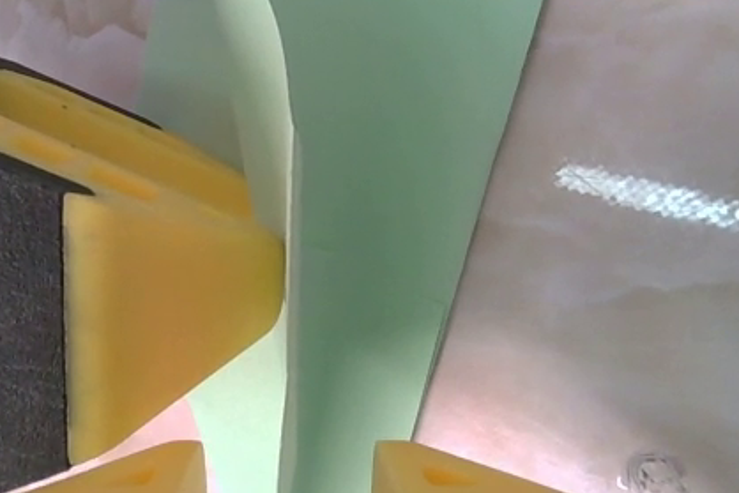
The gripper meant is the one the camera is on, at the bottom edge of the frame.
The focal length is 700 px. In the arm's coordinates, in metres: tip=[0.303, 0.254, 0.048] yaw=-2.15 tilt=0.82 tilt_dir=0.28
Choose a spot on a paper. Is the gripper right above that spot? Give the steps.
Paper: at (411, 45)
Where the gripper would land: (422, 418)
Offset right in the image ~ 0.000 m
Offset up in the image ~ 0.066 m
Image right, in the arm's axes = (cos(yaw), sin(yaw)) = (cos(-2.15), sin(-2.15)) = (-0.547, -0.837)
Image up, in the arm's axes = (-sin(yaw), cos(yaw)) = (0.837, -0.547)
Move = offset right * image right + offset up * image up = 0.000 * (-0.547, -0.837) + 0.066 * (0.837, -0.547) = (0.055, -0.036) m
Goal = tip + move = (0.303, 0.254) + (0.055, -0.036) = (0.358, 0.218) m
Distance to move = sqrt(0.055**2 + (-0.036)**2) = 0.066 m
Lined up (within 0.02 m)? 0.066 >= 0.02, so no
